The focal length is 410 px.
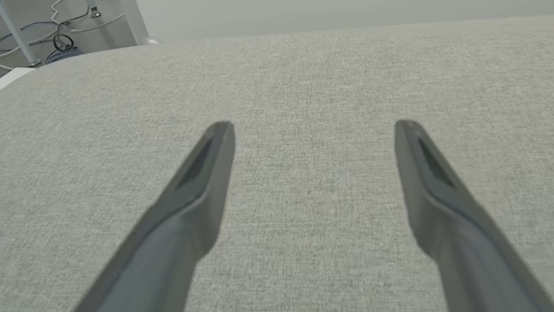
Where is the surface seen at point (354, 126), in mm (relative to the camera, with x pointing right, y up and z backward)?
(49, 19, -254)

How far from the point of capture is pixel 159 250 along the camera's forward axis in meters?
0.071

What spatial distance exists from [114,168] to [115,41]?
1244mm

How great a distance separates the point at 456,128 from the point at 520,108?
0.045 metres

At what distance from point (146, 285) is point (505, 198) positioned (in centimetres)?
18.7

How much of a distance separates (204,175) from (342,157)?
6.27 inches

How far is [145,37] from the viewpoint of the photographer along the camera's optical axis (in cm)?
69.4

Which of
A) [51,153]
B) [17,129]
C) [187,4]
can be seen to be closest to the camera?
[51,153]

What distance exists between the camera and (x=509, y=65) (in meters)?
0.281

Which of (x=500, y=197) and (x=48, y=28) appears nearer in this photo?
(x=500, y=197)

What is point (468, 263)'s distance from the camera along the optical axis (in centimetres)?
6.8

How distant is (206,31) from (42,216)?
48.5 cm

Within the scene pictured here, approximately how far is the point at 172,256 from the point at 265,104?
220 mm

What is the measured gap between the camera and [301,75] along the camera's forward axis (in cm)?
31.2

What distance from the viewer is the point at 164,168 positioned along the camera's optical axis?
0.257m

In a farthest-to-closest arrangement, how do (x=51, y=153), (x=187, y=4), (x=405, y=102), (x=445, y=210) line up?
(x=187, y=4) → (x=51, y=153) → (x=405, y=102) → (x=445, y=210)

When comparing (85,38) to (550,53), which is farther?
(85,38)

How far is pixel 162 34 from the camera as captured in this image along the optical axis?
68.5 centimetres

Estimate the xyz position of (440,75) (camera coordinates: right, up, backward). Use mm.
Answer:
(119, 59, -283)

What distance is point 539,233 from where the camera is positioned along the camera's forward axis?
7.15 inches

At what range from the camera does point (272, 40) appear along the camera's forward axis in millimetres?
387

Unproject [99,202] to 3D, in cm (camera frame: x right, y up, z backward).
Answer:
(-10.4, -2.6, -24.6)

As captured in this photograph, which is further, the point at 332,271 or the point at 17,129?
the point at 17,129
